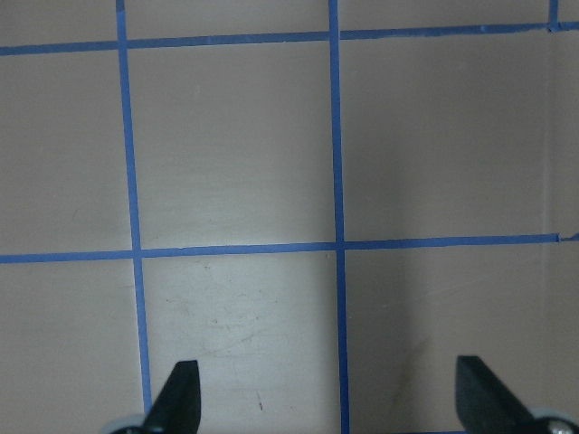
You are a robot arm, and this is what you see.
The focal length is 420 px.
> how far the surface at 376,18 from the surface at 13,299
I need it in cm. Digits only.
54.0
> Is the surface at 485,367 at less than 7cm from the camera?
nope
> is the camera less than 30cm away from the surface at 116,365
nope
